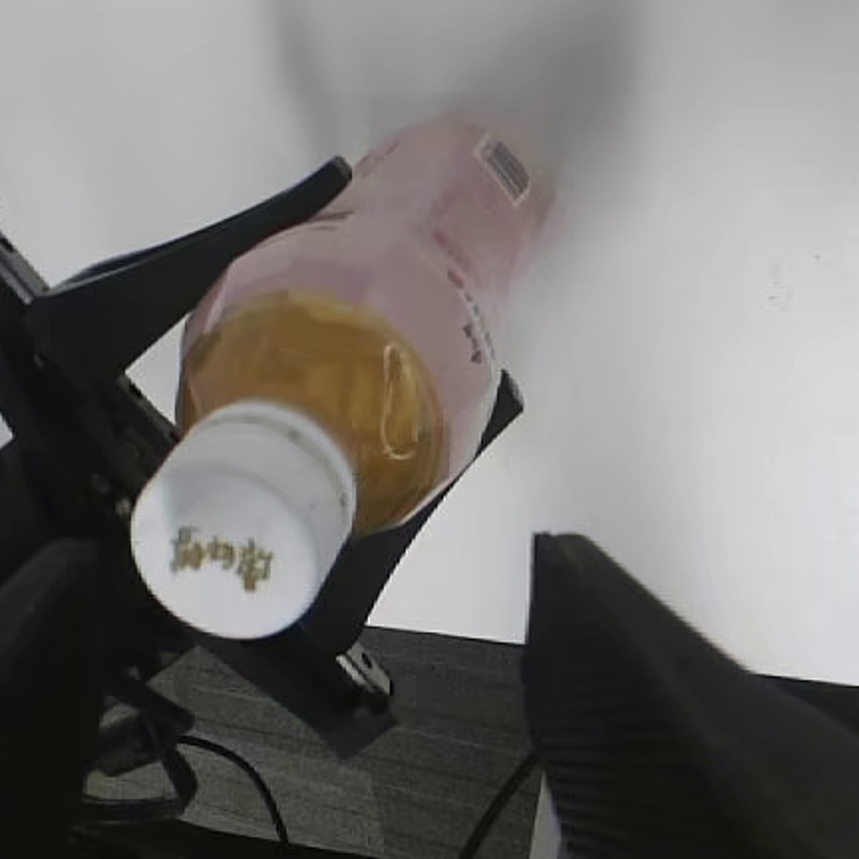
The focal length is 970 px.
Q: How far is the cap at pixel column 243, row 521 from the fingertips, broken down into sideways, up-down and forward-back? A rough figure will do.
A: Measured from the fingertips in the gripper frame, the cap at pixel column 243, row 521 lies 9 millimeters to the left, 4 millimeters up and 14 millimeters forward.
